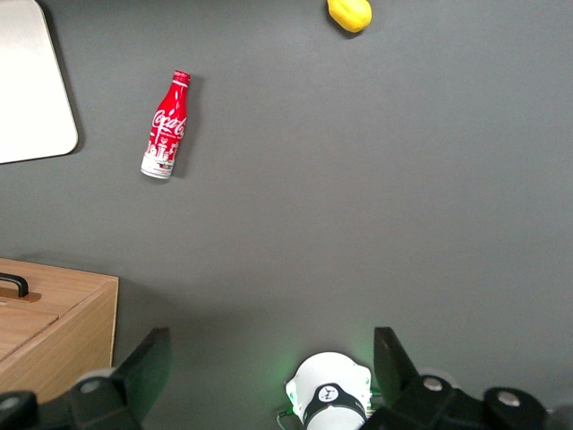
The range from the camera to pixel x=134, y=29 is 23.9 inches.
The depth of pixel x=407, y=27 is 24.6 inches.
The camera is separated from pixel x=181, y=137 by 25.0 inches.
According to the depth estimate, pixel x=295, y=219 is 27.3 inches from the camera.
